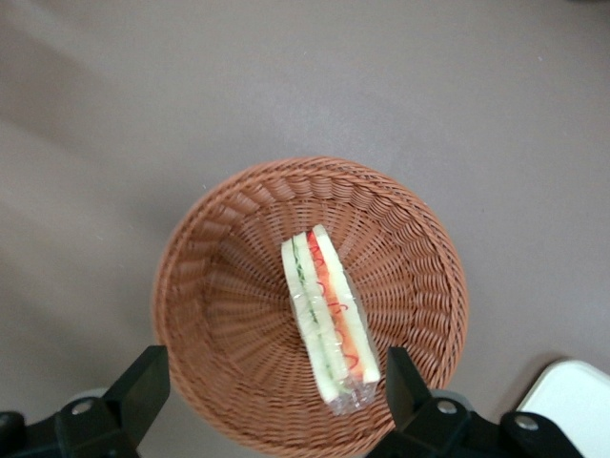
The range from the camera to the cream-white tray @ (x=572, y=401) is 40.8 centimeters.
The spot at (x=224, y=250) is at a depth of 37.7 centimeters.
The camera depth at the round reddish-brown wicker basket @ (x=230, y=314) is 38.5 centimeters.
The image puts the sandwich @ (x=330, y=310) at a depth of 30.2 centimeters.
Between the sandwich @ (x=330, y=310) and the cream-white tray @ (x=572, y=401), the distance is 31.9 centimeters.
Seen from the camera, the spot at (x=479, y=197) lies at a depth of 38.1 centimeters.
